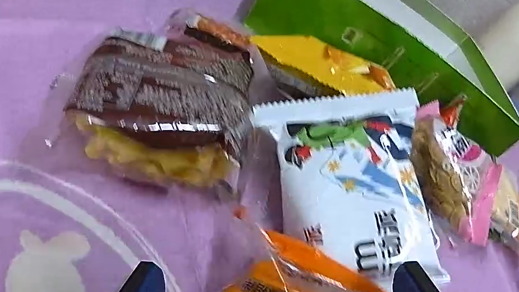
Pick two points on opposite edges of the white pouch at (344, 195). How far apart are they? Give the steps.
Real size ≈ 5.9 cm
Edges: (282, 206), (419, 183)
Size in the image = √((419 - 282)² + (206 - 183)²) = 139 px
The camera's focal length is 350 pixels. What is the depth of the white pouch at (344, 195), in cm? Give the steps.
Distance from the camera = focal length × real size / size in the image = 350 × 5.9 / 139 = 14.9 cm
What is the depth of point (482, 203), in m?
0.18
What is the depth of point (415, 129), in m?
0.18
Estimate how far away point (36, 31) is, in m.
0.16
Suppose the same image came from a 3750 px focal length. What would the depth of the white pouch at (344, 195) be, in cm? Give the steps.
Distance from the camera = focal length × real size / size in the image = 3750 × 5.9 / 139 = 159.2 cm
